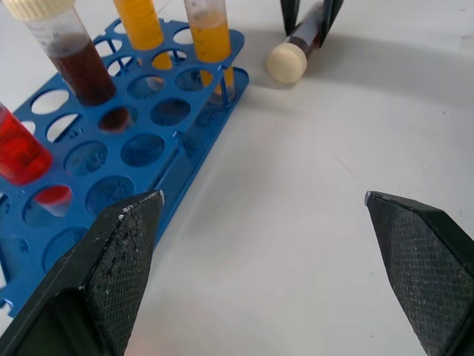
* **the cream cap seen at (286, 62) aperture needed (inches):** 1.3
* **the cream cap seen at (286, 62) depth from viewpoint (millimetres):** 247
